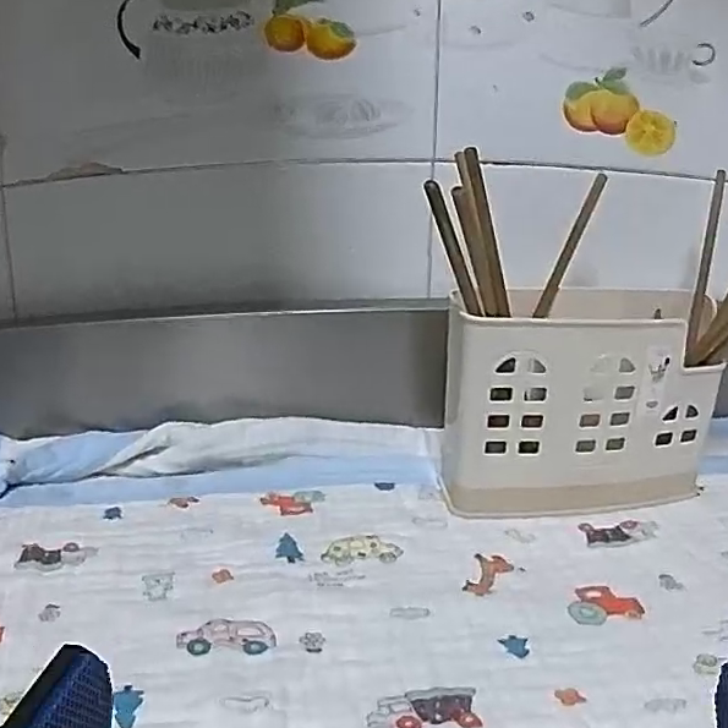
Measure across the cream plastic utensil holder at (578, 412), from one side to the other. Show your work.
Physical size ~ 15.6 cm
Opposite edges: (583, 289), (583, 512)
Size in the image = 512 - 289 = 223 px
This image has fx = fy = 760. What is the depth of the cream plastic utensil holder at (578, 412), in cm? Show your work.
Depth = focal length * physical size / size in the image = 760 * 15.6 / 223 = 53.2 cm
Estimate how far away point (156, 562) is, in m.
0.451
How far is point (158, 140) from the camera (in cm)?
49.5
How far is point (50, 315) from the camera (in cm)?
53.7
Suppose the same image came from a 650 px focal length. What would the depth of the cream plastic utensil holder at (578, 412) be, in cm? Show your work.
Depth = focal length * physical size / size in the image = 650 * 15.6 / 223 = 45.5 cm
